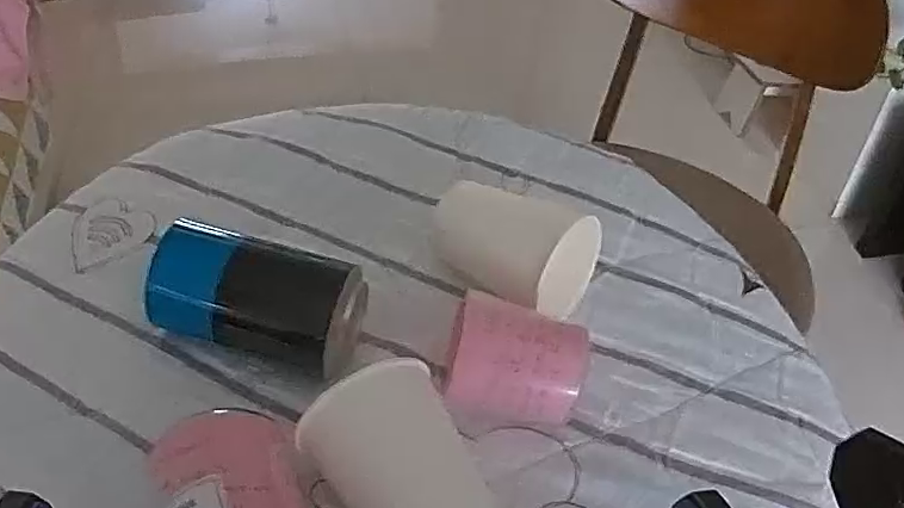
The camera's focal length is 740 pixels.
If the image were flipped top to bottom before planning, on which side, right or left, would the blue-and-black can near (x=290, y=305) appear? left
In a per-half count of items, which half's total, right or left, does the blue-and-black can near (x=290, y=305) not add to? right
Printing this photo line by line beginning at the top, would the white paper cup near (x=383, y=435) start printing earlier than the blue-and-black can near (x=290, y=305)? no
